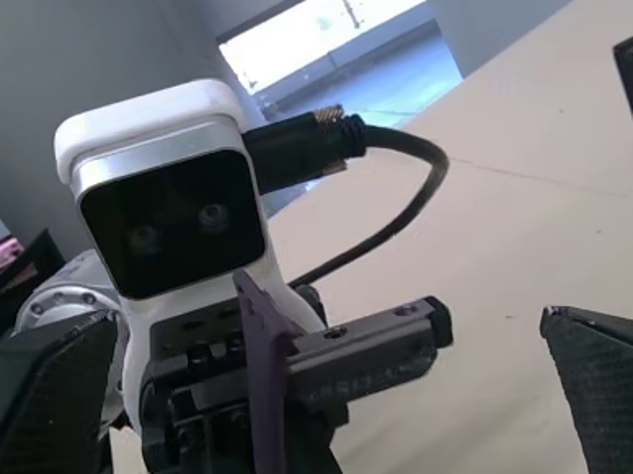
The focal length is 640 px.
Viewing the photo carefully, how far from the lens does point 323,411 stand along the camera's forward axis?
162 millimetres

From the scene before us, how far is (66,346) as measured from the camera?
0.079 m

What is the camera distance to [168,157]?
14.6cm

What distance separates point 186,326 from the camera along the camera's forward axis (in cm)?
17.4

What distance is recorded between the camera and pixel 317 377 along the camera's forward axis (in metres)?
0.156

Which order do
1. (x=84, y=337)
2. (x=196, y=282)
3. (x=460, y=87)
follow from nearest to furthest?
(x=84, y=337)
(x=196, y=282)
(x=460, y=87)

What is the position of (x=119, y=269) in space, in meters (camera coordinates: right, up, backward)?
(-0.049, -0.008, -0.157)

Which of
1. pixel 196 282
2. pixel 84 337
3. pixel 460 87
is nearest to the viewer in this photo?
pixel 84 337

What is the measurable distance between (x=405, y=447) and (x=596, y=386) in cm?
24.9

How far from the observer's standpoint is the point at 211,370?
16.6cm

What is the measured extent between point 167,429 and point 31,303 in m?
0.130

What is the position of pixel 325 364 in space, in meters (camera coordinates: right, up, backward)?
(0.002, -0.032, -0.157)

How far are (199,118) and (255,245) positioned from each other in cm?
3.7

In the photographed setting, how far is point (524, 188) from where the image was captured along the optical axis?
493 millimetres

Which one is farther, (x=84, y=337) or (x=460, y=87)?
(x=460, y=87)

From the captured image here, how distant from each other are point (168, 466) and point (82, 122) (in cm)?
9.0

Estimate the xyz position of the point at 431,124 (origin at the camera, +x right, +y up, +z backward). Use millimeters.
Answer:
(127, 123, -721)

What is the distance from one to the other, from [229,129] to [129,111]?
2.5 cm

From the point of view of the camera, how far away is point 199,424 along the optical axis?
15.4 centimetres

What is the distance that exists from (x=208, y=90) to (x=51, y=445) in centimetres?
10.7

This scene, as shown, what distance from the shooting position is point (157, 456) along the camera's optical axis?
16.2 centimetres
